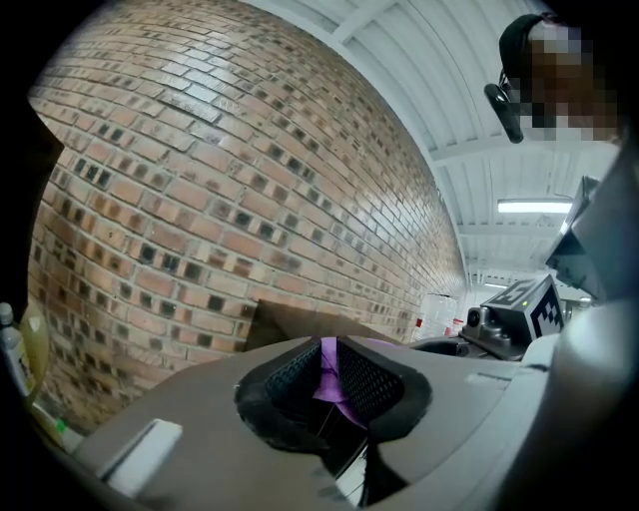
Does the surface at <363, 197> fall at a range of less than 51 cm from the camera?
no

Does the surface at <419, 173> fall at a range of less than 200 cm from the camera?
yes

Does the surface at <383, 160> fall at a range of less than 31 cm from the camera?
no

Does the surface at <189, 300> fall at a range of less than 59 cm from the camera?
yes

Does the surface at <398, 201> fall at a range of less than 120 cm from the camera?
yes

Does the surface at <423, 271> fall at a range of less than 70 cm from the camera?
no

